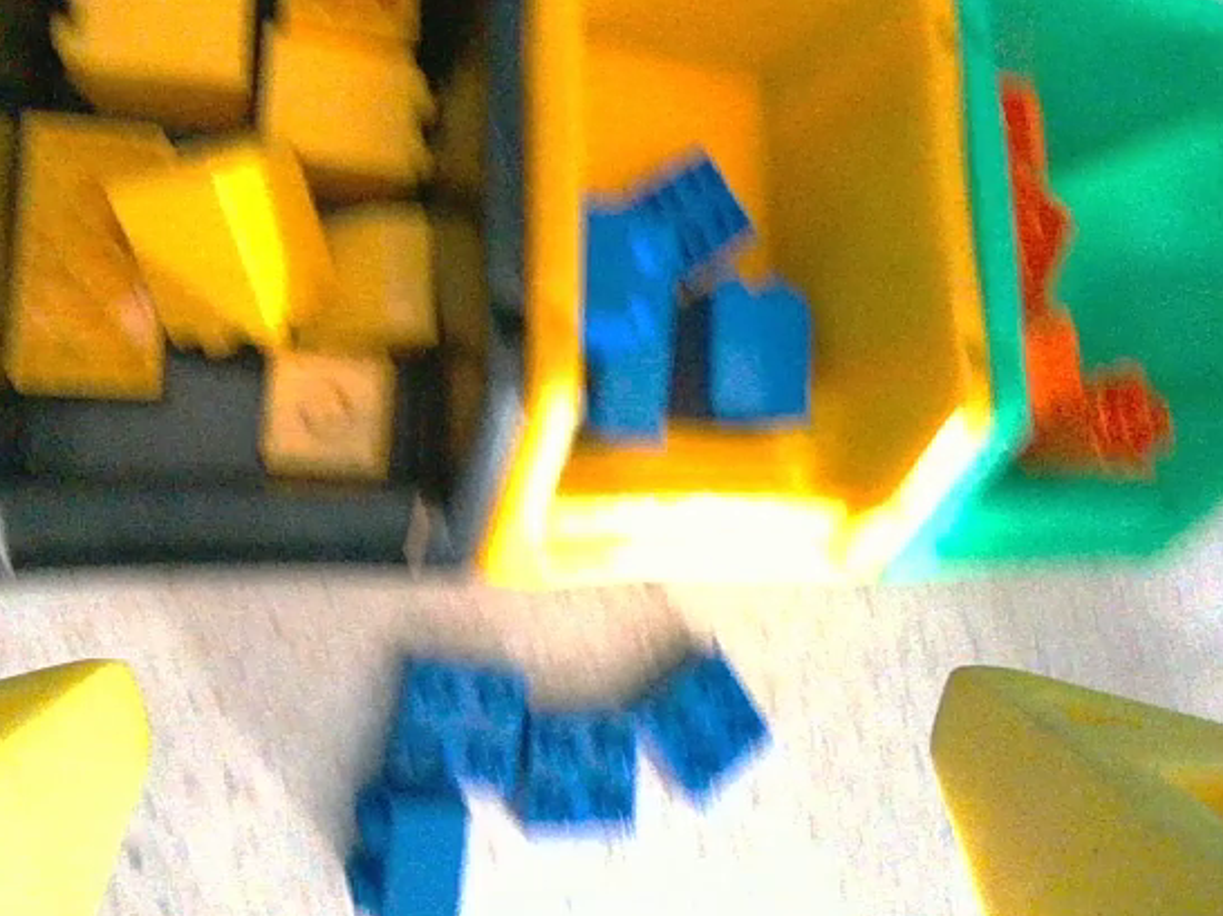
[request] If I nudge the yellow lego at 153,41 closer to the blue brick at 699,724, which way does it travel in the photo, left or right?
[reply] Right
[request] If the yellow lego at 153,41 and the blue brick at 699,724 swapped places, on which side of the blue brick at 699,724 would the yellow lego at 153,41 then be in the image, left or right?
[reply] Right
